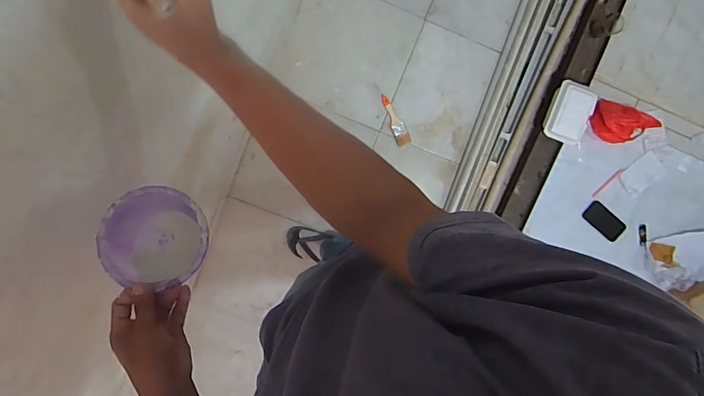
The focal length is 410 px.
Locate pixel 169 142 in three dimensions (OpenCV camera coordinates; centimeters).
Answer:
(-34.1, -10.5, 77.4)

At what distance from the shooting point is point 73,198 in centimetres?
53.3

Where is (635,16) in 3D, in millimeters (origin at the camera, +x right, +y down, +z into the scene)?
(923, -590, 1344)

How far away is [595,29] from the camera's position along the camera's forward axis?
136.7cm

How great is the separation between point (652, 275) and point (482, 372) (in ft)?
5.26

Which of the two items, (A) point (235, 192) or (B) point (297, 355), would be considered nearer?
(B) point (297, 355)

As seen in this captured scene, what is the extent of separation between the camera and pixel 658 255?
4.852ft

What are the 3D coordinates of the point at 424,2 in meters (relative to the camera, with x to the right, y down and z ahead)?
(0.241, -0.652, 1.379)

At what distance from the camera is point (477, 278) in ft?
0.91

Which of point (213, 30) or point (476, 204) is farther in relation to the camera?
point (476, 204)

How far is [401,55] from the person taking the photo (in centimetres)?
140.4

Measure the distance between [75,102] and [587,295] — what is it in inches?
20.69

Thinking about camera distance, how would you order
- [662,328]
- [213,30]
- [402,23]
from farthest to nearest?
[402,23]
[213,30]
[662,328]

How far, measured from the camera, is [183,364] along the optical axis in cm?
48.5

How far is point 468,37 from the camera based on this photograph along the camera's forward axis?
4.567ft

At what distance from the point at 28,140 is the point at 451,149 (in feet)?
4.02

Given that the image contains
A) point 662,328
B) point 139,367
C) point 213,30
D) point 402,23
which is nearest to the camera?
point 662,328

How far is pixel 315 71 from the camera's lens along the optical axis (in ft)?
4.66

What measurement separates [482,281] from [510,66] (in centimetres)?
129.4

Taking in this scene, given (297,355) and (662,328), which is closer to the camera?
(662,328)

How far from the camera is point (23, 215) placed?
1.478 ft

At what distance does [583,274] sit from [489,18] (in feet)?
4.43

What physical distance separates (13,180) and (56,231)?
0.13 metres
